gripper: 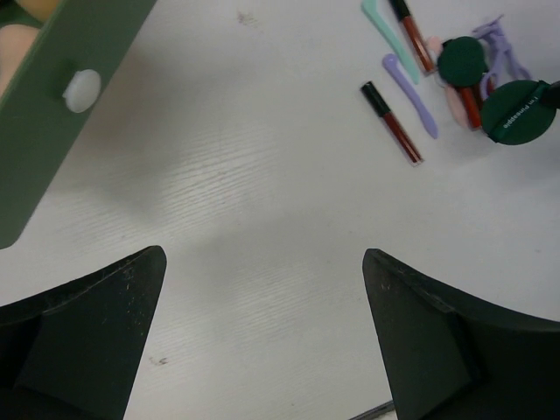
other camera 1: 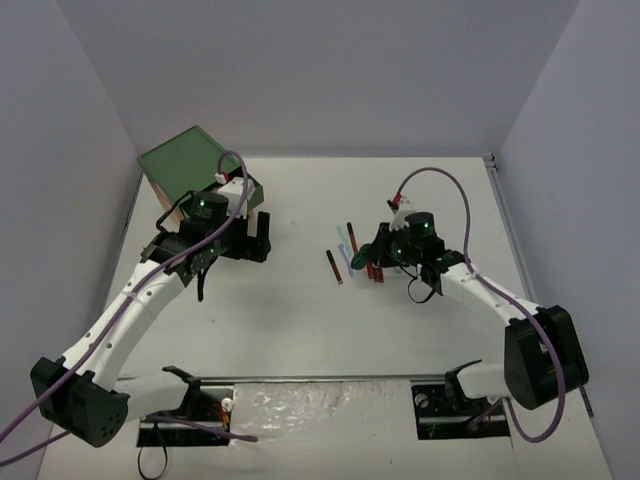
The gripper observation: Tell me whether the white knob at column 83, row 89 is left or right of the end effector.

left

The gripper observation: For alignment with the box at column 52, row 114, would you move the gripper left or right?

left

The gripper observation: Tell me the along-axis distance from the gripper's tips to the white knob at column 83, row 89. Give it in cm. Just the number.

6.0

